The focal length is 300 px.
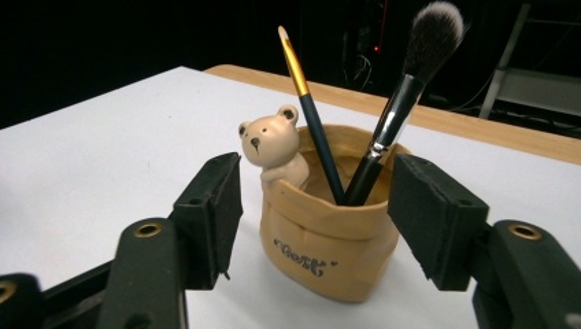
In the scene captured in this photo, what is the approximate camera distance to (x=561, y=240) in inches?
7.64

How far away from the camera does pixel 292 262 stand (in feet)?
0.535

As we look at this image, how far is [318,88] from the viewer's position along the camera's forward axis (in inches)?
18.32

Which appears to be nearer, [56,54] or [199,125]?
[199,125]

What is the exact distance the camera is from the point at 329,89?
464 millimetres

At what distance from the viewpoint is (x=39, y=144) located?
1.116ft

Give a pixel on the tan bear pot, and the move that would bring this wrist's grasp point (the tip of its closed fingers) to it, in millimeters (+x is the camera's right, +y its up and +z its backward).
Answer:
(328, 240), offset (9, -29, -26)

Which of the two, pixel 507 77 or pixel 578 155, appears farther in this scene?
pixel 507 77

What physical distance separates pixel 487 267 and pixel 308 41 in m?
1.415

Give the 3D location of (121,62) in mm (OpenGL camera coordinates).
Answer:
(-619, 373, -1084)

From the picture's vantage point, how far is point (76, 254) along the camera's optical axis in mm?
210

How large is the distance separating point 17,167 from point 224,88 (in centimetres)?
26.1

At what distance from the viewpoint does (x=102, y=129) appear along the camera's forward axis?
36.4cm

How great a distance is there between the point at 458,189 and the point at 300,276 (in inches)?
4.50

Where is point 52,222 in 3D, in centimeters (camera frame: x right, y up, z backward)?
(-19.1, -4.7, -23.7)

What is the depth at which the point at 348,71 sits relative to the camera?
5.983 feet

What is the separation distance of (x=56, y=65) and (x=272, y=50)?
85.0 centimetres
